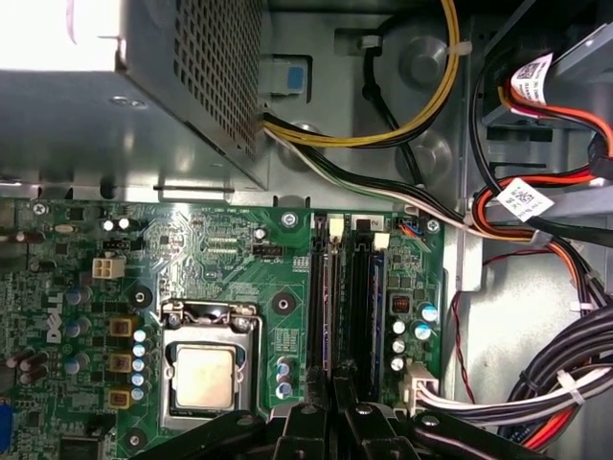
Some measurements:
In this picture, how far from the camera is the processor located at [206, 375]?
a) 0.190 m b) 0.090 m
a
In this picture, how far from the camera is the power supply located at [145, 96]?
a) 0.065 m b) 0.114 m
a
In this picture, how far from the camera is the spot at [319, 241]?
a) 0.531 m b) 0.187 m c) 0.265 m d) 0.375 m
b
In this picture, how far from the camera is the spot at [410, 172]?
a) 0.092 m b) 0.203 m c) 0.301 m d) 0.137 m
b
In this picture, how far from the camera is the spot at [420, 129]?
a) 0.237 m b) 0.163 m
b
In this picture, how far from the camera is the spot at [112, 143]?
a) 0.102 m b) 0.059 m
a
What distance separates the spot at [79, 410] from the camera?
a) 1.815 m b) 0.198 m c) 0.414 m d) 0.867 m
b
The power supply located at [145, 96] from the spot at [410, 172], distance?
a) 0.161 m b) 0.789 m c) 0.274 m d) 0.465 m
a
